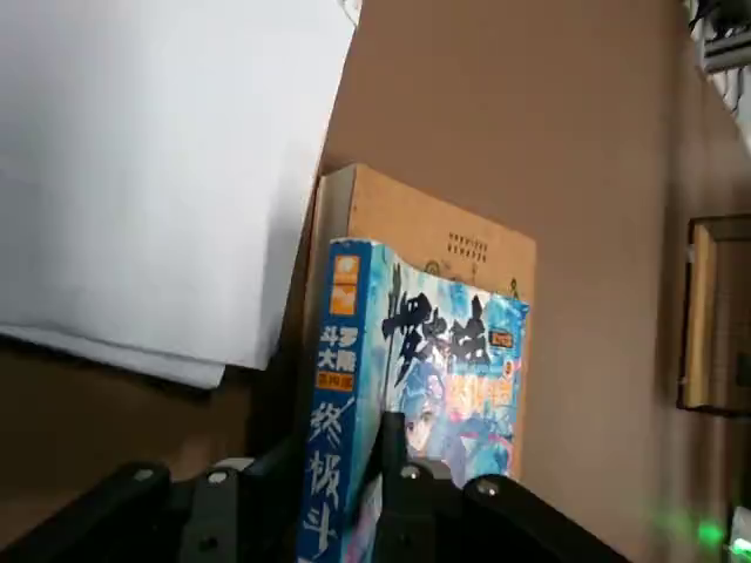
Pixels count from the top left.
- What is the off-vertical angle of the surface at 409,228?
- 85°
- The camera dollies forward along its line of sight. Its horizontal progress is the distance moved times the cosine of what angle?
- 45°
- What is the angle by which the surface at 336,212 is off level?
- 68°
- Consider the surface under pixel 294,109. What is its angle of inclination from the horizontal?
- 2°
